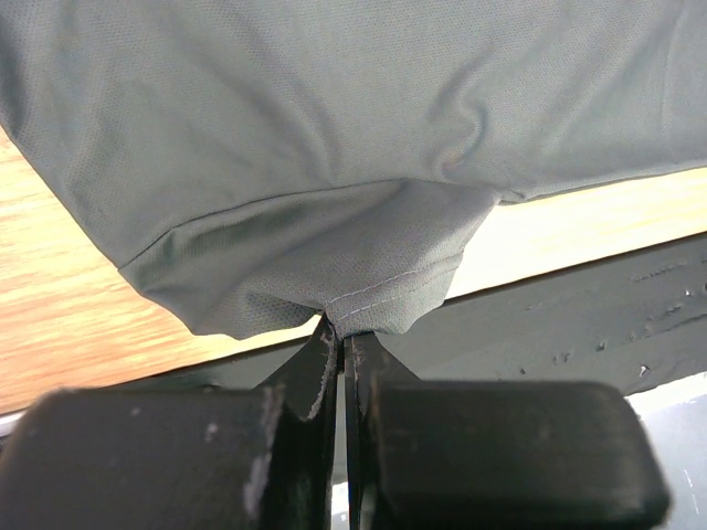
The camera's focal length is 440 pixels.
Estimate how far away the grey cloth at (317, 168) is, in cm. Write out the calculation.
True size: about 33.7 cm
Edges: (35, 168), (686, 168)
Size in the image = 686 - 35 = 651 px
Depth = focal length * true size / size in the image = 440 * 33.7 / 651 = 22.8 cm
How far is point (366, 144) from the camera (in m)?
0.21
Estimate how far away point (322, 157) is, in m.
0.21
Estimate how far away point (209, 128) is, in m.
0.20
